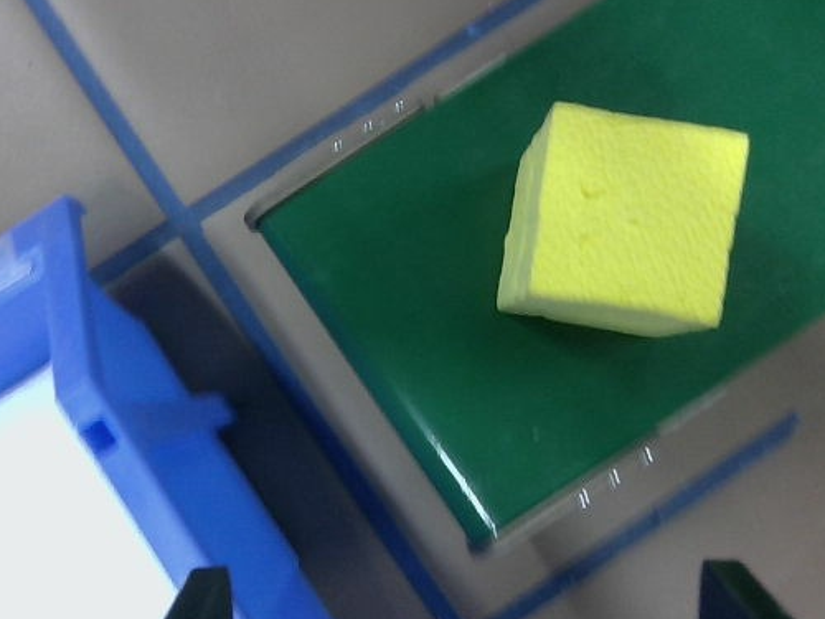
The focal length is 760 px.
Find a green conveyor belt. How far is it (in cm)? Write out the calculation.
Location: (779, 30)
Opposite edges: (563, 28), (773, 346)
Size in the image = sqrt((773 - 563)^2 + (346 - 28)^2) = 381 px
True size: about 14.1 cm
Distance from the camera = focal length * true size / size in the image = 760 * 14.1 / 381 = 28.1 cm
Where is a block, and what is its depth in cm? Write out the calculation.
Location: (624, 198)
Opposite edges: (514, 204), (731, 240)
Size in the image = sqrt((731 - 514)^2 + (240 - 204)^2) = 220 px
True size: about 7.1 cm
Distance from the camera = focal length * true size / size in the image = 760 * 7.1 / 220 = 24.5 cm
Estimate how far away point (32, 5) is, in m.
0.369
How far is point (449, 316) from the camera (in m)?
0.282
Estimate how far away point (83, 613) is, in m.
0.316
